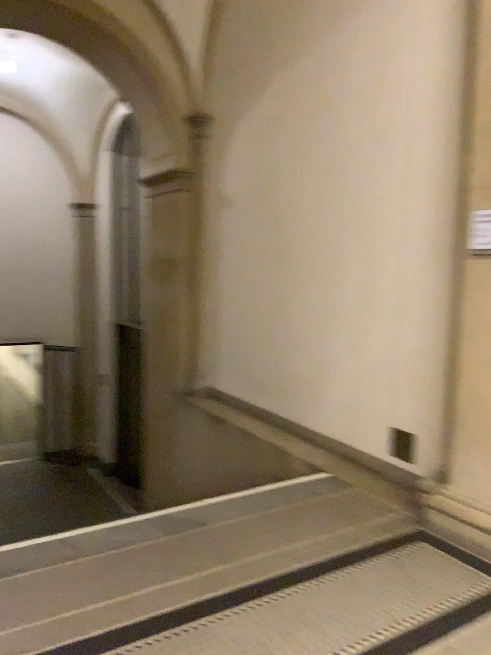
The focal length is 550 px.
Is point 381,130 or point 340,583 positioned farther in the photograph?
point 381,130

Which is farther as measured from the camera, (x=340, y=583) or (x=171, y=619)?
(x=340, y=583)

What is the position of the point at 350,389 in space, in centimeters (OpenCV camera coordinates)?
(81, 50, 427)

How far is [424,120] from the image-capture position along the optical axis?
3.58 meters

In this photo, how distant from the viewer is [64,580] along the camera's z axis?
2.55m

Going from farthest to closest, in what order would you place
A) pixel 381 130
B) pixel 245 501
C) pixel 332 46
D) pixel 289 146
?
pixel 289 146, pixel 332 46, pixel 381 130, pixel 245 501

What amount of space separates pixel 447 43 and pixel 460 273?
4.80 ft

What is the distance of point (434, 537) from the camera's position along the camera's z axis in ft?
10.0

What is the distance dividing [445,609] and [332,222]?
2.89 metres

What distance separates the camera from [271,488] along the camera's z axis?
3652 millimetres

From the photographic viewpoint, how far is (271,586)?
2551 mm

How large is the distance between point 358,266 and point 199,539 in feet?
7.51

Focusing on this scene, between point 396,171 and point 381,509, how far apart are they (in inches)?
89.2

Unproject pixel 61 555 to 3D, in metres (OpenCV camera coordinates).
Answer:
(-0.94, 1.17, 2.78)

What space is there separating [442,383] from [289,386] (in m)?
1.70

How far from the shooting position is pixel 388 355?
390 centimetres

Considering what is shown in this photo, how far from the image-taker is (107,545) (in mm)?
2885

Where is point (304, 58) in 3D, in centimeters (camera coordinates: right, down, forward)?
(50, -232, 474)

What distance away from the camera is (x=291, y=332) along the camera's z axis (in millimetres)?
4902

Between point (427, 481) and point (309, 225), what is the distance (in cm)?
228

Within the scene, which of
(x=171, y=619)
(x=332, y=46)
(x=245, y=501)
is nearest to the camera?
(x=171, y=619)

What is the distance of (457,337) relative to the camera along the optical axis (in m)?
3.25

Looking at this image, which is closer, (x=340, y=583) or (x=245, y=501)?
(x=340, y=583)
